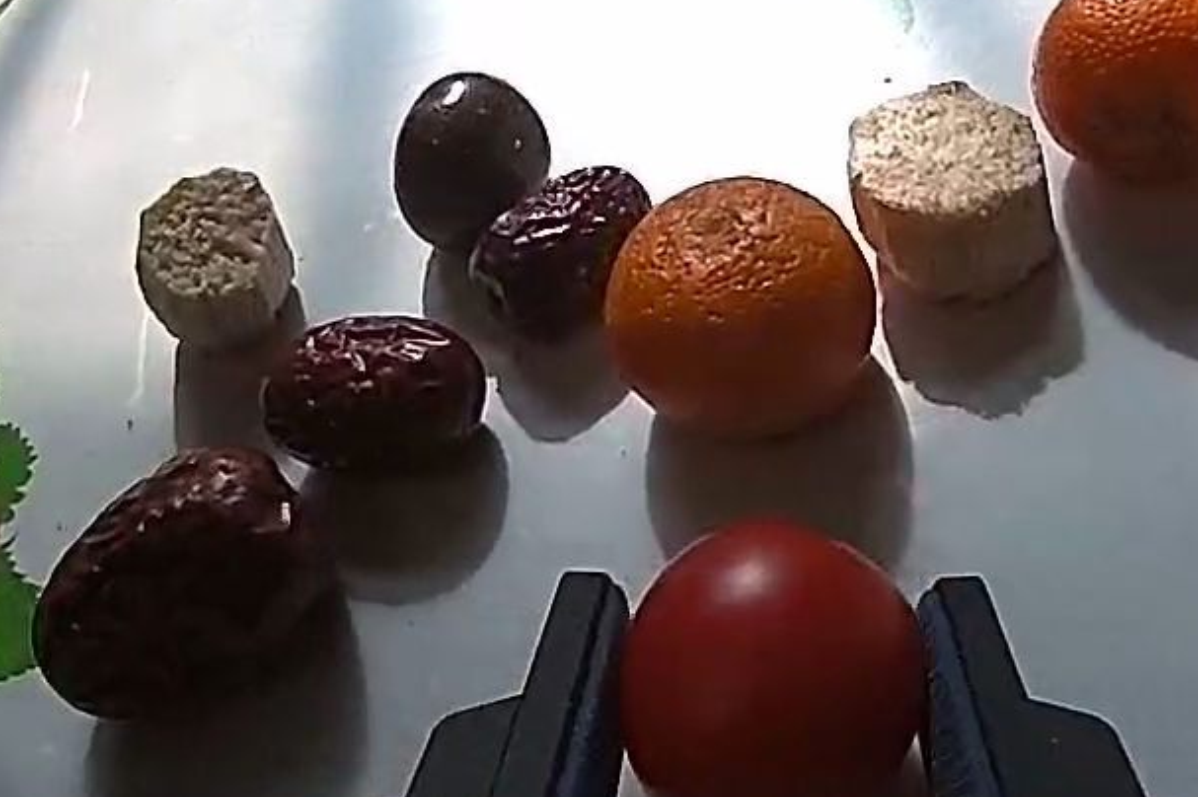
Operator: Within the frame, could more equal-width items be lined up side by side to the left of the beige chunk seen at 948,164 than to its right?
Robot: yes
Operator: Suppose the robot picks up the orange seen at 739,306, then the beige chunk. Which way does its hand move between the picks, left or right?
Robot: right
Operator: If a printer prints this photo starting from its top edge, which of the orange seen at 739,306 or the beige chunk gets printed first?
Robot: the beige chunk
